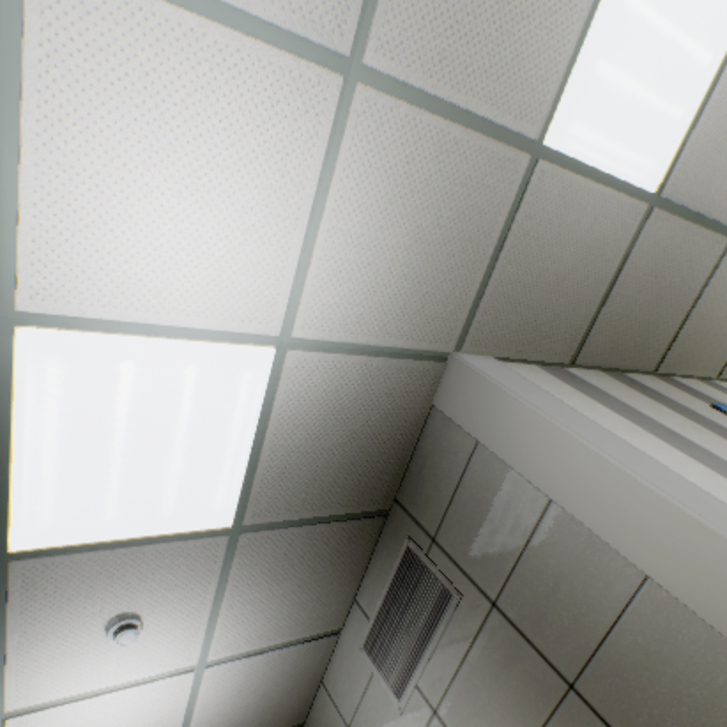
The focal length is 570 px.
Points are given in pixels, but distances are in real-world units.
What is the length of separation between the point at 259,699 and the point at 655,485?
2846 mm

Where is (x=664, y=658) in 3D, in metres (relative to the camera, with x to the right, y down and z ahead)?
(1.11, 1.10, 2.00)

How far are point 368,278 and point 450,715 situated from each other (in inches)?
89.9

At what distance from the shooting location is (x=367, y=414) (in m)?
2.83

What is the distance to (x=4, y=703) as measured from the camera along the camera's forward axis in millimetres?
2407

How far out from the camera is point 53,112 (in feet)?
5.49

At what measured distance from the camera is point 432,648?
9.59 ft

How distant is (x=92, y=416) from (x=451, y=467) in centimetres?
174

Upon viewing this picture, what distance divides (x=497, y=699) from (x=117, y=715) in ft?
6.72

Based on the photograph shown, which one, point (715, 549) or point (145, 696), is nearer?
point (715, 549)

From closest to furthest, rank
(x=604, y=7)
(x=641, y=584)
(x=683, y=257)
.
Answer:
1. (x=641, y=584)
2. (x=604, y=7)
3. (x=683, y=257)

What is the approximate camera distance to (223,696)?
127 inches

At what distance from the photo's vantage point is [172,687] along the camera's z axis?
116 inches

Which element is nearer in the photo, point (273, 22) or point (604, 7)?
point (273, 22)

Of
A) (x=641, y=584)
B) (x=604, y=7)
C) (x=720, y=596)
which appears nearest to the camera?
(x=720, y=596)

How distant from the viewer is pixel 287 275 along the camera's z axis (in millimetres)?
2273

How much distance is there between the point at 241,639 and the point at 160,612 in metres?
0.63

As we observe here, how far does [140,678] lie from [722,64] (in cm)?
432

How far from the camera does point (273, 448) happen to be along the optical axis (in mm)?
2604

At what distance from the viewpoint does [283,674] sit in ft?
11.4

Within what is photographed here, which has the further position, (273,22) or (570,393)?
(570,393)

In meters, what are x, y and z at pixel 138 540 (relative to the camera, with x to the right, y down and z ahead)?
(-1.02, 0.81, 2.43)

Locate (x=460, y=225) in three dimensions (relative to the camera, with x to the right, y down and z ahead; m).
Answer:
(0.42, -0.58, 2.64)
